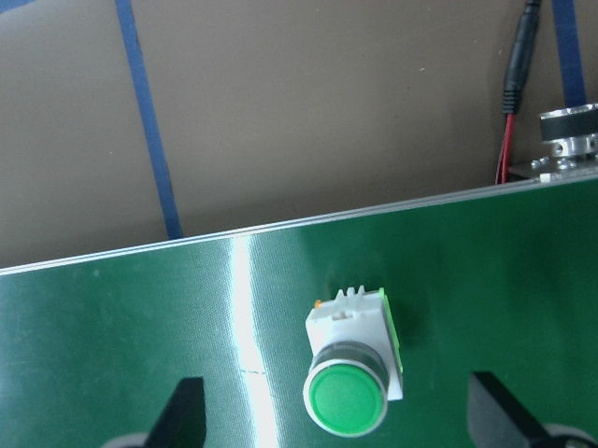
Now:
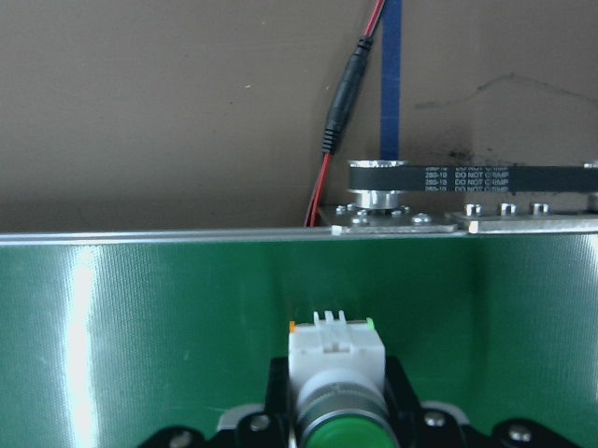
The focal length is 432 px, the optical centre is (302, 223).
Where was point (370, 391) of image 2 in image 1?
moved
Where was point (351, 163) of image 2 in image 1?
[542, 116]
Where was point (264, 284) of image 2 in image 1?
[479, 236]
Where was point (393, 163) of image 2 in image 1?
[590, 107]
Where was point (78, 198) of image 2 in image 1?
[292, 194]
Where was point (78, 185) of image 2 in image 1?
[290, 183]
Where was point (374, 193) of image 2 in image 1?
[572, 140]
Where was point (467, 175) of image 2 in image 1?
out of view
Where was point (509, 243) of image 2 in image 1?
out of view
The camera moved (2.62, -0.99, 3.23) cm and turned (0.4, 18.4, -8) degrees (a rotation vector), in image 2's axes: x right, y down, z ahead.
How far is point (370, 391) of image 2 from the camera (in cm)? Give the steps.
In image 1: it moved, so can't triangulate
Estimated depth ≈ 13.4 cm
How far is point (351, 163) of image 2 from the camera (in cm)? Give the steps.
In image 1: (542, 116)
Lens distortion: small
Corrected for the turn = (542, 116) rotated by (-0.4, -18.4, 8) degrees = (394, 153)
Parallax in x = 394 - 351 = 43 px
Pixels from centre = 394 - 302 = 92 px
Depth = (focal length × move right - pixels from centre × move ahead) / parallax = (432 × 2.62 - 92 × 3.23) / 43 = (1131.84 - 297.16) / 43 = 834.68 / 43 = 19.4 cm
